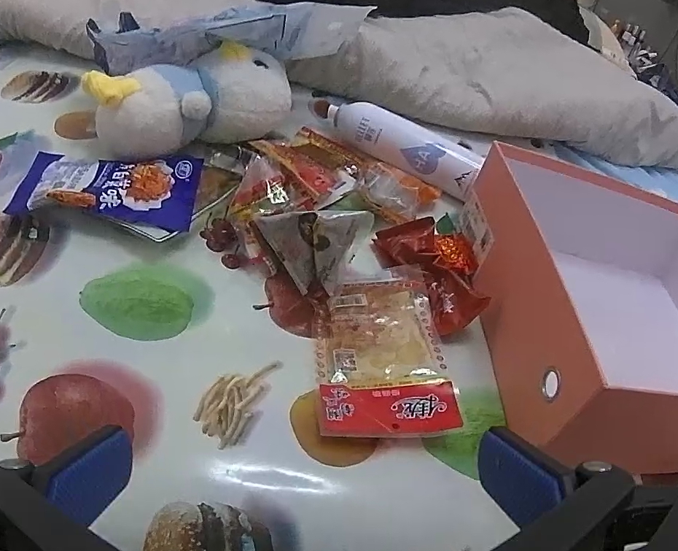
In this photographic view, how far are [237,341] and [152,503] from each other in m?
0.149

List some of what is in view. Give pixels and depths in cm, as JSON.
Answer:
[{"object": "glossy food-print cloth", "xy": [133, 306], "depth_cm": 41.5}, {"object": "snacks", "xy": [344, 226], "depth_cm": 45.5}, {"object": "blue-and-white plush bird toy", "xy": [198, 95], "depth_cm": 50.9}]

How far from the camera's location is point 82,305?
1.312 feet

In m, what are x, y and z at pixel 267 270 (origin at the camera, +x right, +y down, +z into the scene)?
(-0.063, -0.005, 0.486)

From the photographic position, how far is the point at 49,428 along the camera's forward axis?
32.0 centimetres

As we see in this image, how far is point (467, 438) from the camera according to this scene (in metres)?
0.407

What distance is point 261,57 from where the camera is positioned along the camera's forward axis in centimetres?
58.5

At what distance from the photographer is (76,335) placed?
14.95 inches

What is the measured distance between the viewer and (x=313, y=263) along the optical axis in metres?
0.466

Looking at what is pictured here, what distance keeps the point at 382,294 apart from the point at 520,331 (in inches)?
4.92

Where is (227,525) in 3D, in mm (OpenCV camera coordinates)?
(-70, 158, 316)

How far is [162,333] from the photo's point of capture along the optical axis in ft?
1.327

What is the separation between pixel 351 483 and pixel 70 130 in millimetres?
491

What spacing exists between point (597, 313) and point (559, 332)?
0.778ft

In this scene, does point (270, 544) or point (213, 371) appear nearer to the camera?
point (270, 544)

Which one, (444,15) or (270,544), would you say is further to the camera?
(444,15)

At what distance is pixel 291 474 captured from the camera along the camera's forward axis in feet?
1.146

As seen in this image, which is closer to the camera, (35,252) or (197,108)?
(35,252)
